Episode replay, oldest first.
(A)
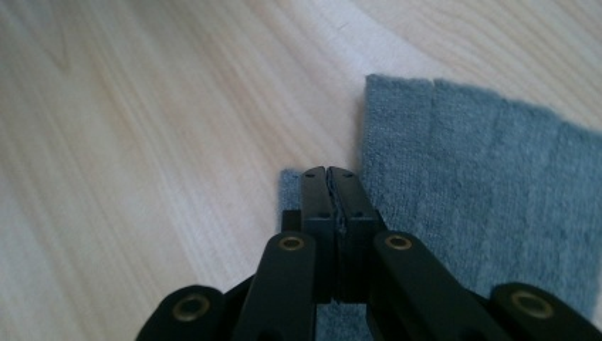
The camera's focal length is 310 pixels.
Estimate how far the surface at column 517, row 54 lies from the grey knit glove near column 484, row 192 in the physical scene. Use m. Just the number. 0.064
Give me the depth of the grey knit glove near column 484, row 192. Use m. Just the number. 0.096
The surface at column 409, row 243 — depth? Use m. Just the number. 0.071
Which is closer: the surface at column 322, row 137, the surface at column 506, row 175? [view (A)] surface at column 506, row 175
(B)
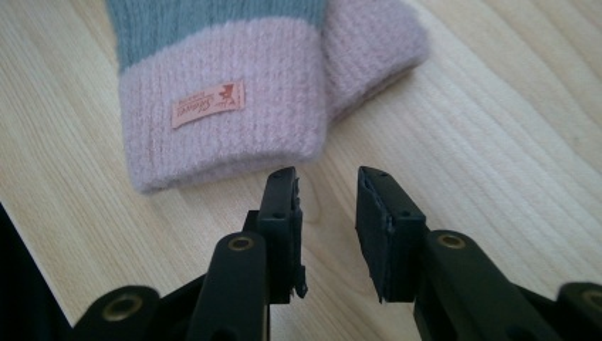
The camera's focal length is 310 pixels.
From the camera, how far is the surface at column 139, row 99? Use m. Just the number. 0.119
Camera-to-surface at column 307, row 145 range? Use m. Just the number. 0.102
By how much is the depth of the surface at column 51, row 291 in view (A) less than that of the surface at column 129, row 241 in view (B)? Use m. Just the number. 0.021
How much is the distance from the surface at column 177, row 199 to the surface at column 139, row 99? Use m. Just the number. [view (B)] 0.045
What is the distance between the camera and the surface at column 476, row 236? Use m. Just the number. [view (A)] 0.095
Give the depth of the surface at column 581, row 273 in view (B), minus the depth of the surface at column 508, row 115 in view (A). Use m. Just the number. 0.021
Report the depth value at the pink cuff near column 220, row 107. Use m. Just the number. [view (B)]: 0.104
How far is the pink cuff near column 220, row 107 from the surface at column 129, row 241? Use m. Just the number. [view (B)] 0.080
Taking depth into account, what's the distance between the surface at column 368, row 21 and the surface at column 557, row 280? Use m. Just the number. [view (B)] 0.125
